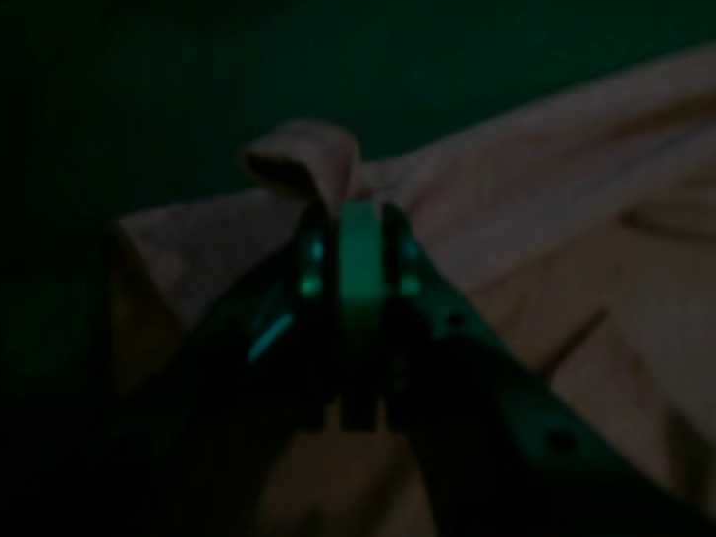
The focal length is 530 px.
So how far is pixel (x=136, y=94) from pixel (x=602, y=70)? (Unit: centimeters) No need to be exact. Say it as you would aloud. eighteen centimetres
So how far is pixel (x=575, y=364) from pixel (x=623, y=317)? (Unit: centimeters) No need to be exact. Say it as you would aloud. three centimetres
So how far is pixel (x=611, y=387) from pixel (x=198, y=87)? (Unit: centimeters) No need to be exact. Say it as you would aloud. nineteen centimetres
